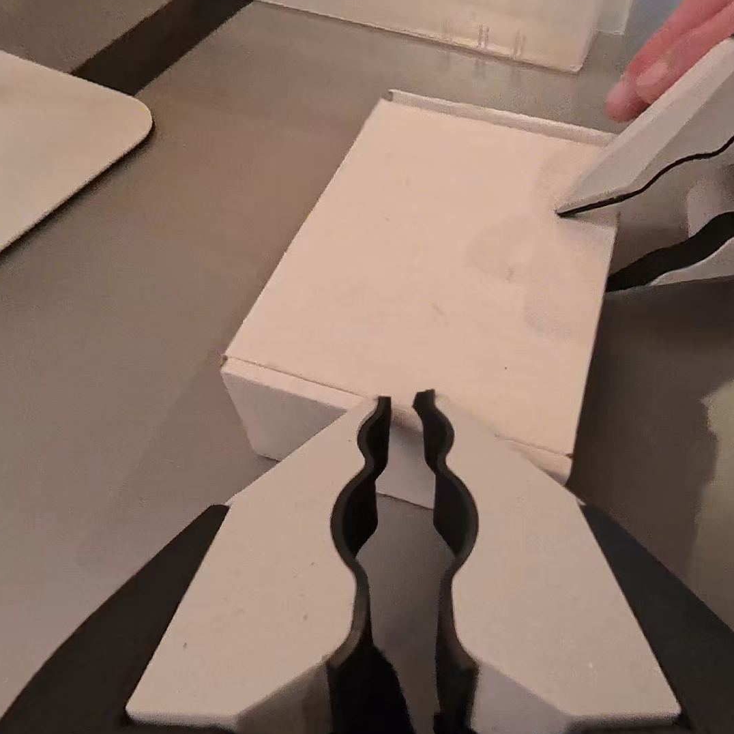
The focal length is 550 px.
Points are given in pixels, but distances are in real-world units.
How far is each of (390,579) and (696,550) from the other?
0.356 feet

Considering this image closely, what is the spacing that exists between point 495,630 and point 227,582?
0.04m

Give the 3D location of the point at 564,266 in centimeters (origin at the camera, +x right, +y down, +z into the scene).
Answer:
(6.7, -3.1, 18.8)

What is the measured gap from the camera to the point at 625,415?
0.21m

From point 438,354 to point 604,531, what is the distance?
0.09 m

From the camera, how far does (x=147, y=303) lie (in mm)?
257

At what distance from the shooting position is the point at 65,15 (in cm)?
41.7

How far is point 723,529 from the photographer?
7.15 inches

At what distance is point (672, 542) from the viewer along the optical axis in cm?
17.9

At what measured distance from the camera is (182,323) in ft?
0.82

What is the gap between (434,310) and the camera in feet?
0.58

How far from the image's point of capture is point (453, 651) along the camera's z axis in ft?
0.21

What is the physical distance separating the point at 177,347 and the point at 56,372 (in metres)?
0.05

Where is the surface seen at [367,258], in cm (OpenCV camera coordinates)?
(0.1, -3.3, 19.1)

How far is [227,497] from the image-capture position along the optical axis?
0.647 ft

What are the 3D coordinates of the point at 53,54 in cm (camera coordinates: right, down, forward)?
(-18.7, -18.2, 38.7)
